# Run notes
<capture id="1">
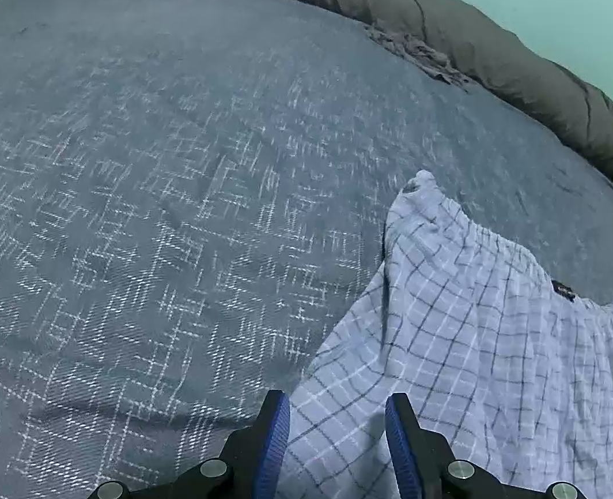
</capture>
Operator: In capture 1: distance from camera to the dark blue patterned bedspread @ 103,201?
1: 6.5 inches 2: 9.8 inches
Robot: 1
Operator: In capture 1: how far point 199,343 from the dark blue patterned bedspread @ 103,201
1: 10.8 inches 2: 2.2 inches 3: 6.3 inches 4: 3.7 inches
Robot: 4
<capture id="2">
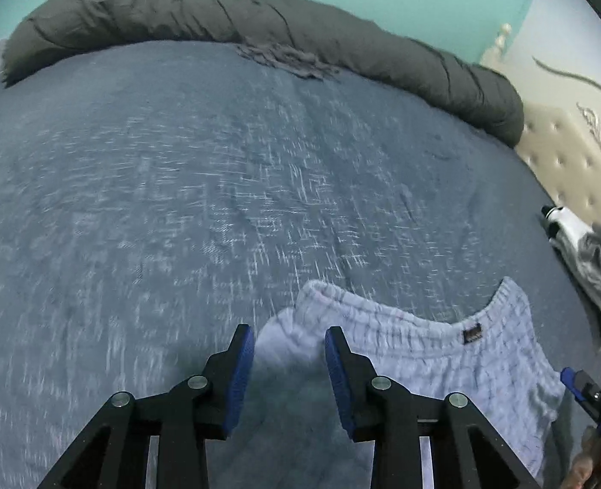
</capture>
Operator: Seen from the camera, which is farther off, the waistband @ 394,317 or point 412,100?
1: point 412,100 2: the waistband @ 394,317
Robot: 1
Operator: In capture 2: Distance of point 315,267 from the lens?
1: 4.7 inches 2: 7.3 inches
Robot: 2
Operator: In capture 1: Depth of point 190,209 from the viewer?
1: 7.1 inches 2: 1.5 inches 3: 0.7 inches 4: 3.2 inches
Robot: 1
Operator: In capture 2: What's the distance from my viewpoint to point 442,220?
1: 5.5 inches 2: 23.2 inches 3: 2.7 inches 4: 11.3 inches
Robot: 4
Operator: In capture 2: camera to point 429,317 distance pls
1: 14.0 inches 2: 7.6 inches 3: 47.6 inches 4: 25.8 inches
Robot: 2
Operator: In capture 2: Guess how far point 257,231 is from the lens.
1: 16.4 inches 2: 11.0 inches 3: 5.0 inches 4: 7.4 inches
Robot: 4
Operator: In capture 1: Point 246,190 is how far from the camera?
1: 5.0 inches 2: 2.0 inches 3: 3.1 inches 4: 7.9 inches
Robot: 4
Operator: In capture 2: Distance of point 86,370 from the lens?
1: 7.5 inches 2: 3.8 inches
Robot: 2
